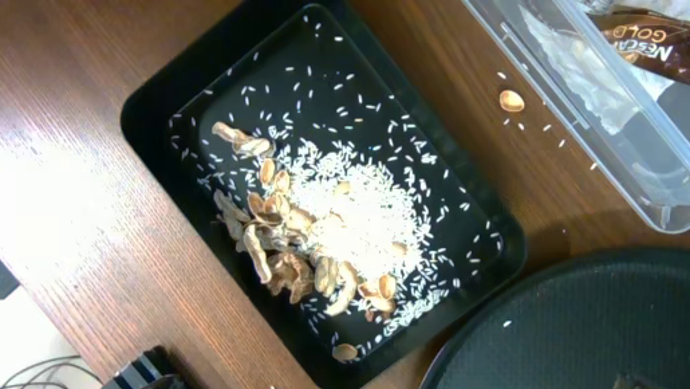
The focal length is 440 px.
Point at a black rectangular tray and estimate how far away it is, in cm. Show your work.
Position in the image: (245, 58)
Edge pixels: (207, 32), (438, 331)
Size in pixels = sqrt((438 - 207)^2 + (331 - 32)^2) = 378 px
Real size: about 28.4 cm
Distance = focal length * real size / size in pixels = 440 * 28.4 / 378 = 33.1 cm
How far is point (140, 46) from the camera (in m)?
0.352
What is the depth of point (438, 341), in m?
0.357
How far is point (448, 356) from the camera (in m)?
0.350
